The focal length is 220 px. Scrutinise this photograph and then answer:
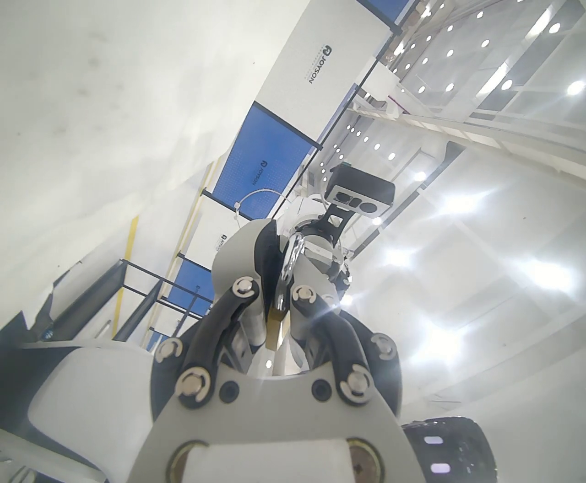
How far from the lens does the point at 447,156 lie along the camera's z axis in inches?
193.38

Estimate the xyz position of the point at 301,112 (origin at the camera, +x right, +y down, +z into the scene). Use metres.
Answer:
(0.203, -1.572, 2.628)

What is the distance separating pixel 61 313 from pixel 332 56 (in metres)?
3.343

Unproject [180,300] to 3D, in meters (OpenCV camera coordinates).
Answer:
(-2.206, 1.255, 4.583)

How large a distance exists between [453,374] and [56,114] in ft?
19.519

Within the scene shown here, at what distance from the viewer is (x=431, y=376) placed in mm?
4402

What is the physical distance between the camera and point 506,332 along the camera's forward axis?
141.11 inches

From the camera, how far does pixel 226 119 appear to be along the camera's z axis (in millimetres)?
426

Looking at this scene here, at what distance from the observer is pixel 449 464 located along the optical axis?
1.293 feet

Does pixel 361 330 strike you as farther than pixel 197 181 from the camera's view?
No

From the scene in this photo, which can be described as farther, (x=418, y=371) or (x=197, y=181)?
(x=418, y=371)

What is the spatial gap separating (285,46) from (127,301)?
3.530 m

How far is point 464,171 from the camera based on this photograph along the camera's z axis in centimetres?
452.8

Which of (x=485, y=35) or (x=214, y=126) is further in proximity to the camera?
(x=485, y=35)

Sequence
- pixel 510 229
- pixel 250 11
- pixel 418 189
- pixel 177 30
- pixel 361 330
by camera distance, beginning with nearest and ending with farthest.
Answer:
pixel 361 330
pixel 177 30
pixel 250 11
pixel 510 229
pixel 418 189

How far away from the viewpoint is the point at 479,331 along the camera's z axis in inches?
153.79

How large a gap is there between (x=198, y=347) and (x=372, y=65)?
10.213ft

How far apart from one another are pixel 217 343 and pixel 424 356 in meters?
5.877

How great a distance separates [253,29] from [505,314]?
5.473 m

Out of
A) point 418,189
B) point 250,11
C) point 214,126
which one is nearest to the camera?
point 250,11

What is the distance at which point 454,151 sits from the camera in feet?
15.786

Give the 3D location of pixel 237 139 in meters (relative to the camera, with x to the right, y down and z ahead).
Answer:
(-0.621, -1.368, 2.903)

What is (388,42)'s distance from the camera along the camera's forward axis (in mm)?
2166
